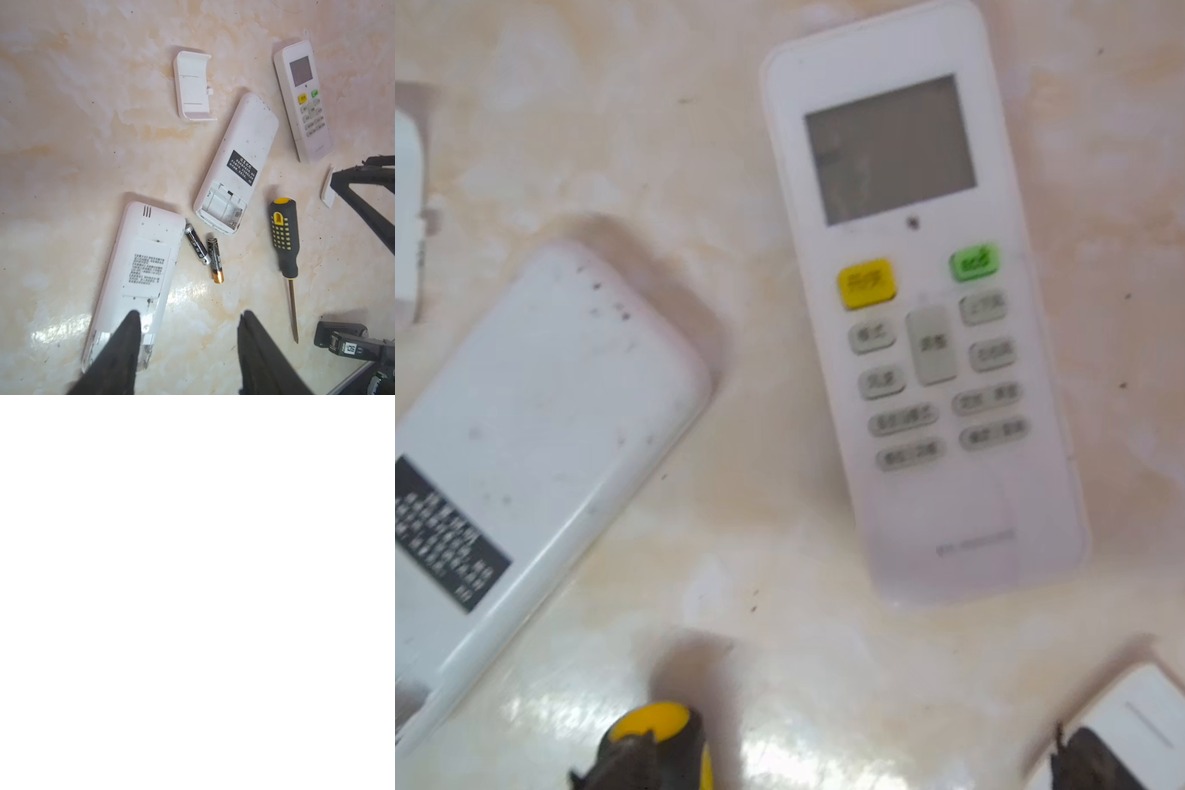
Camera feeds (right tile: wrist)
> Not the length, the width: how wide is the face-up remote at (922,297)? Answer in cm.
Around 5.4cm, I'd say.
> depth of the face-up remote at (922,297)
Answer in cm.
It's 13.8cm away.
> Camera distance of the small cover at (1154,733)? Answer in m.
Depth: 0.154m.
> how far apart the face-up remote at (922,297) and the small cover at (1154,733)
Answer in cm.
About 12.4cm, straight-line.
